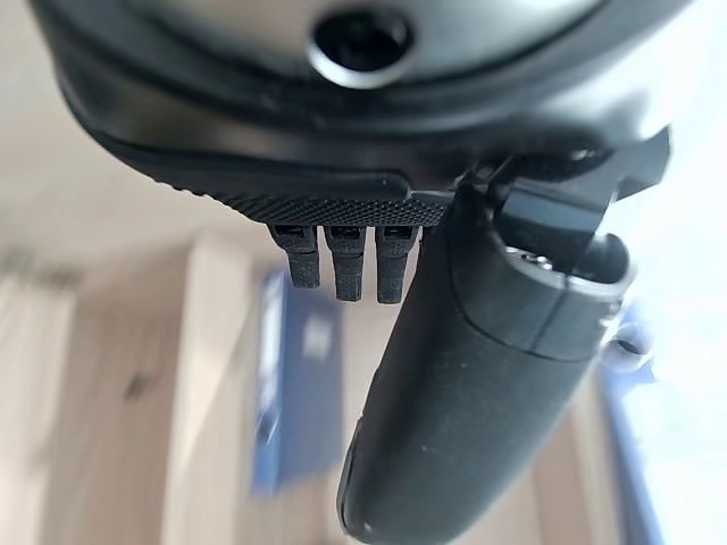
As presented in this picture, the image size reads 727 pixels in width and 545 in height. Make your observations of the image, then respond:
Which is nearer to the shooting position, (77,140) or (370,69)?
(370,69)

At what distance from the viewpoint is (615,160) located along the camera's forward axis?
0.054 metres

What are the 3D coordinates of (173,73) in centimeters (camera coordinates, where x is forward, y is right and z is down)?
(4.7, -2.8, -2.9)

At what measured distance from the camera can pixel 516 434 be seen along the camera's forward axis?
6.6cm

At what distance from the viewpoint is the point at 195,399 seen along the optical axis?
348 mm

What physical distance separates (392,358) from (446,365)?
1.6 cm

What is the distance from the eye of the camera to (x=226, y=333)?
0.398m

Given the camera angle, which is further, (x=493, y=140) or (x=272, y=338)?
(x=272, y=338)

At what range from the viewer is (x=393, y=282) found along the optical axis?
0.161 meters

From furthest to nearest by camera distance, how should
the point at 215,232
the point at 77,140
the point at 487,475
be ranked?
the point at 215,232 > the point at 77,140 > the point at 487,475

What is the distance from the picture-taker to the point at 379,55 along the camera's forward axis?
46mm

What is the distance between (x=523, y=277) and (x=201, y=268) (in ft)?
1.300

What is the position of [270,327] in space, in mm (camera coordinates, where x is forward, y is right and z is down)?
(443, -141, 54)

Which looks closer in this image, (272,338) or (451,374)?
(451,374)

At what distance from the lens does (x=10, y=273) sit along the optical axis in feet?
1.387

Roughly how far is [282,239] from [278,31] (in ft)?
0.304

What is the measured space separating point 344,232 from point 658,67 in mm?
102

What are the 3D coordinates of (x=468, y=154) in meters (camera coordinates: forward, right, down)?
(0.055, 0.014, -0.021)

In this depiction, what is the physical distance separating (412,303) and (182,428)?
0.356 metres

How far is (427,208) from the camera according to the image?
8.1 cm

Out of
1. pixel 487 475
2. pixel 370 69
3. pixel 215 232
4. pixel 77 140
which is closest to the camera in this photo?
pixel 370 69

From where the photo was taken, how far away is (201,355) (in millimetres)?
363

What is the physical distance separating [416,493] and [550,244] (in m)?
0.062
